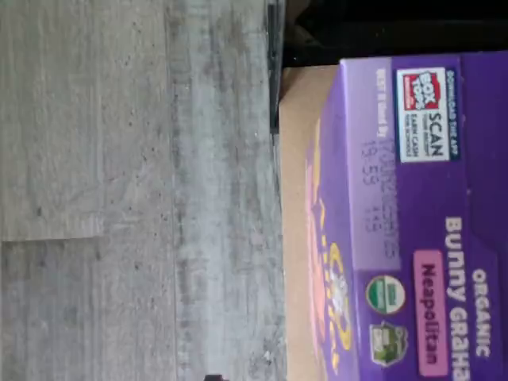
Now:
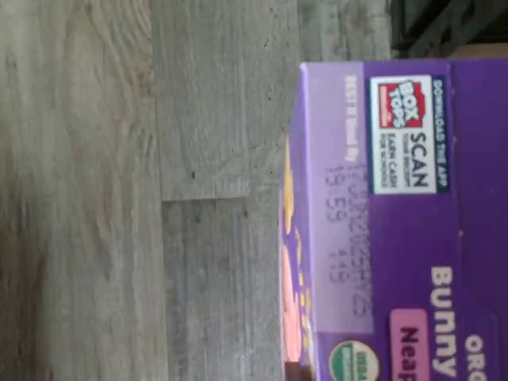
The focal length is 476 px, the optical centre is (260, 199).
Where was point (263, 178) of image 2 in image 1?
[121, 215]
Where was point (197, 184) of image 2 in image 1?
[43, 222]
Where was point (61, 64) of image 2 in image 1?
out of view
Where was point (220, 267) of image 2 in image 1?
[66, 319]
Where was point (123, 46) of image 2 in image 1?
out of view
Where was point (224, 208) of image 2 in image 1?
[73, 250]
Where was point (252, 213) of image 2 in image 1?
[105, 256]
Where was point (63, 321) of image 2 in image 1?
out of view
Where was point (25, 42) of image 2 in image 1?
out of view
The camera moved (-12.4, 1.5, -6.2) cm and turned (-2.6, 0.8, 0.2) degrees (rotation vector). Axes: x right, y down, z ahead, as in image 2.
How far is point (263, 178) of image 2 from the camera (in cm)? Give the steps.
Match in image 1: (121, 215)
Lens distortion: small
Corrected for the turn = (121, 215) rotated by (2.6, -0.8, -0.2) degrees = (114, 194)
Shift in x = 114 − 263 = -149 px
Pixels from centre = 114 − 260 = -146 px
Depth = (focal length × move right − pixels from centre × move ahead) / shift = (476 × (-12.4) − (-146) × (-6.2)) / (-149) = (-5902.4 − 905.2) / (-149) = -6807.6 / (-149) = 45.7 cm
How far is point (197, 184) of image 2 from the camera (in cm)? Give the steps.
Match in image 1: (43, 222)
Lens distortion: small
Corrected for the turn = (43, 222) rotated by (2.6, -0.8, -0.2) degrees = (35, 201)
Shift in x = 35 − 197 = -162 px
Pixels from centre = 35 − 260 = -225 px
Depth = (focal length × move right − pixels from centre × move ahead) / shift = (476 × (-12.4) − (-225) × (-6.2)) / (-162) = (-5902.4 − 1395) / (-162) = -7297.4 / (-162) = 45.0 cm
